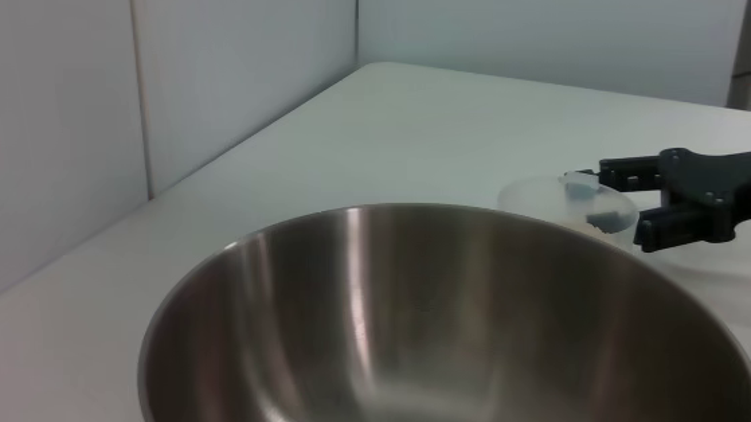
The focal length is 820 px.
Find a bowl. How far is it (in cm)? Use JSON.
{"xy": [454, 348], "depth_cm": 41.0}
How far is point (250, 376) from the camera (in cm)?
37.4
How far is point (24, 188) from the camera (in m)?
0.50
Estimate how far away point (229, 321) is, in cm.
36.8
